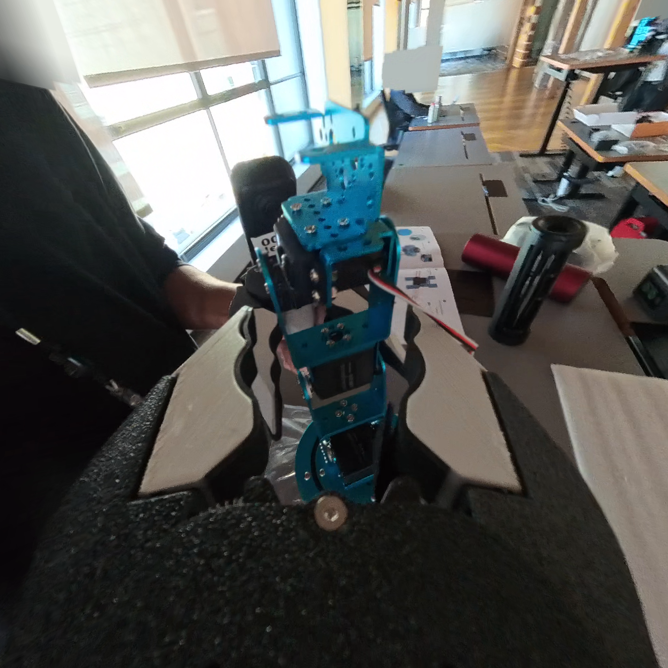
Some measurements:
What depth would a depth sensor at the camera report for the spot at pixel column 311, row 396? Measure in metres. About 0.18 m.
Not the pixel distance, the real one: how far is the spot at pixel column 311, row 396 from the spot at pixel column 415, row 115? Measure in metres. Straight line: 4.55 m.
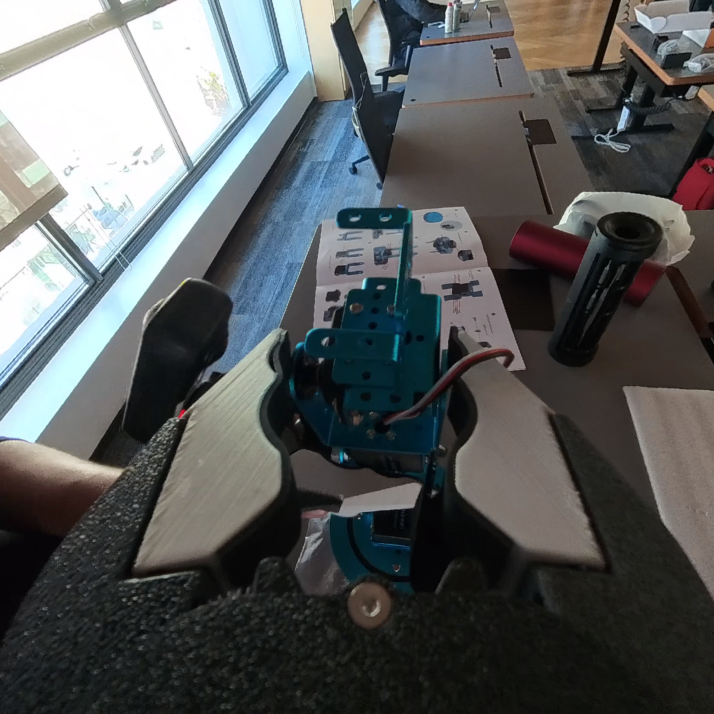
What depth would a depth sensor at the camera report for the spot at pixel column 108, row 341? Measure in metres. About 1.80 m.
Not the pixel distance, the real one: how far is the spot at pixel column 130, row 61 from the spot at pixel column 677, row 416? Measure in metres. Straight line: 3.07 m.
